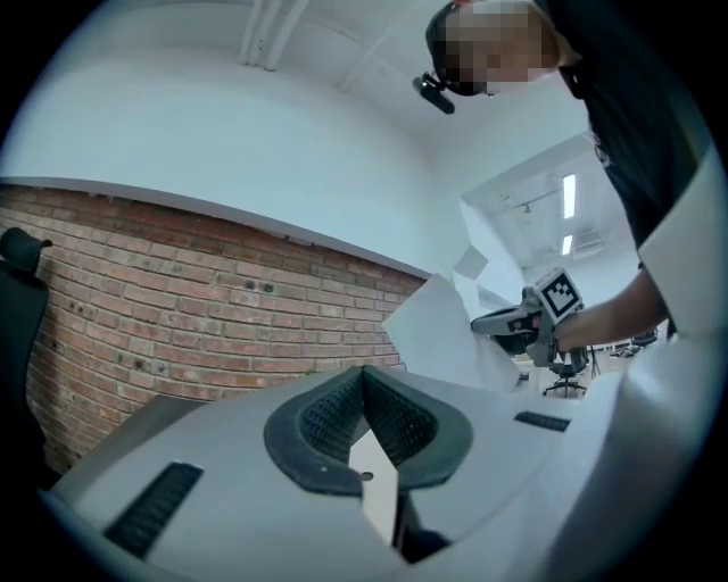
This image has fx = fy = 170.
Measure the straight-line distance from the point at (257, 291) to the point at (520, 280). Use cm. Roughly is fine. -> 516 cm
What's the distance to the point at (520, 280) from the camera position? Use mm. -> 3390 mm
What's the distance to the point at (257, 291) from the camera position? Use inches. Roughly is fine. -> 24 in
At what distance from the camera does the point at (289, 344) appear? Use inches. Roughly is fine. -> 25 in
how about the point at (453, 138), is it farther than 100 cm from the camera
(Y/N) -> Y
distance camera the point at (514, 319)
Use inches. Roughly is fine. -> 9 in
